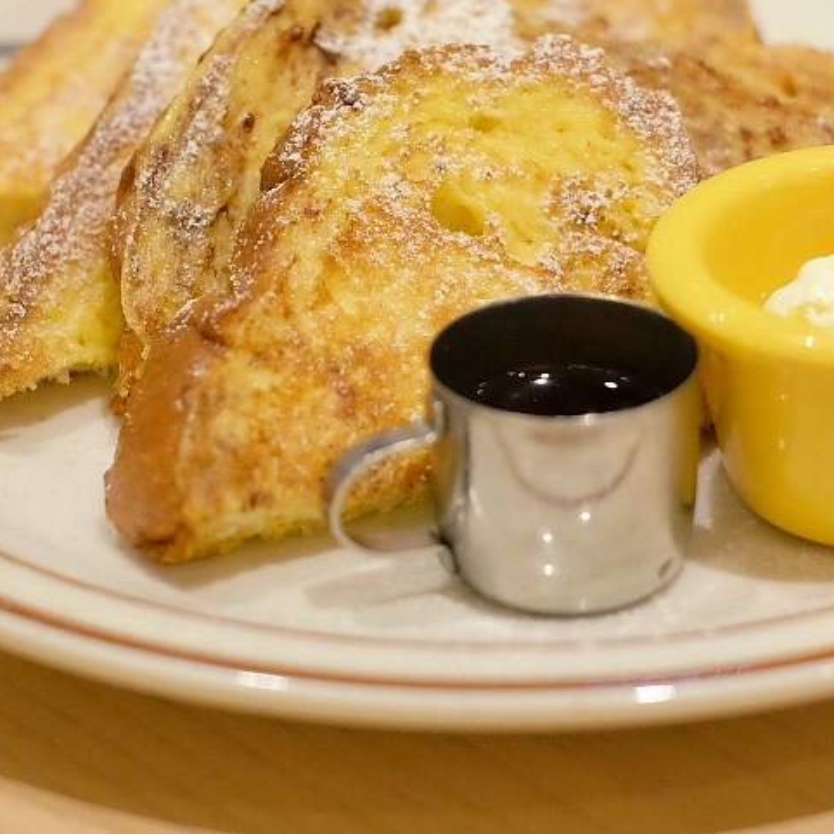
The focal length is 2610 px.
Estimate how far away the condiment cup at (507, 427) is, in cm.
37.4
